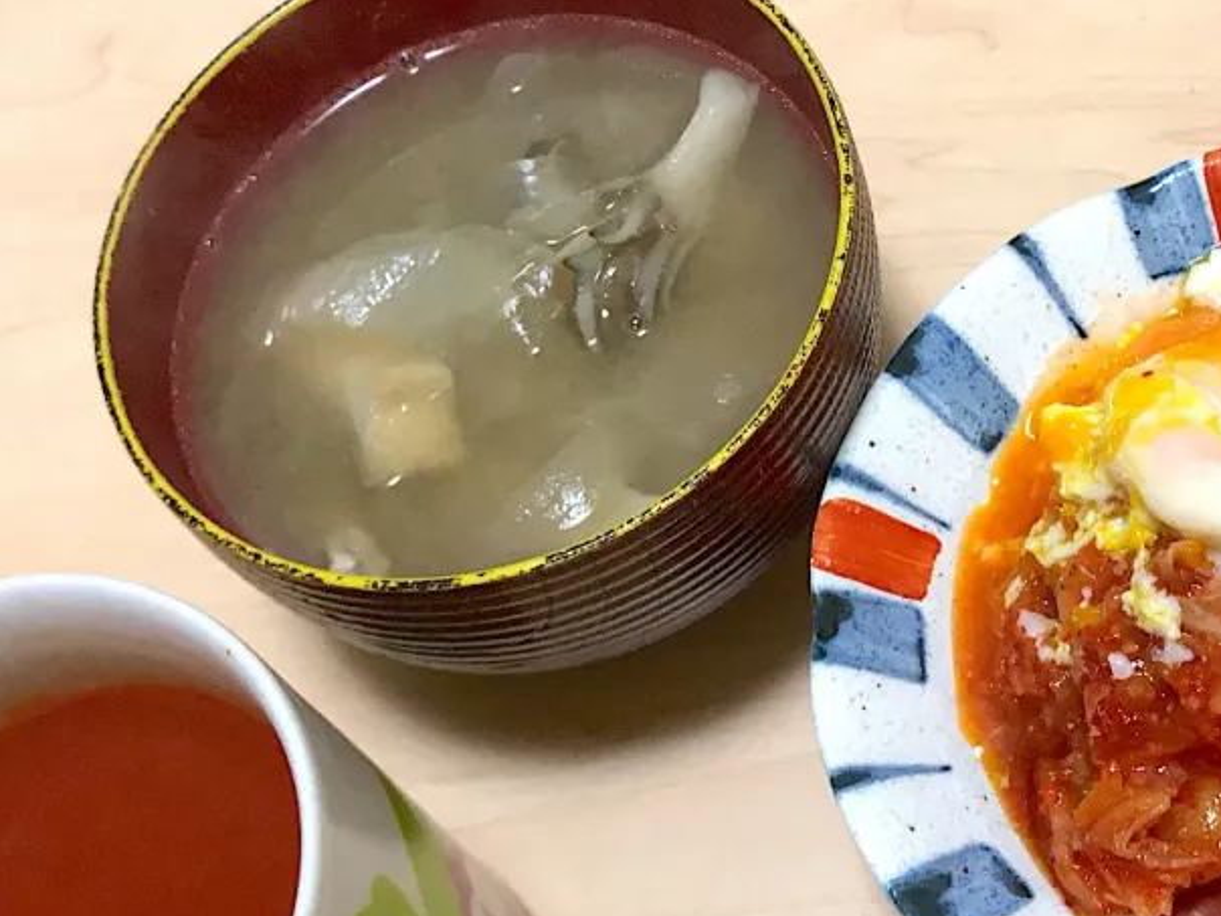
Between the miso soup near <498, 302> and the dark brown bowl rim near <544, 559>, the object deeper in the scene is the miso soup.
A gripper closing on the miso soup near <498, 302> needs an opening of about four inches.
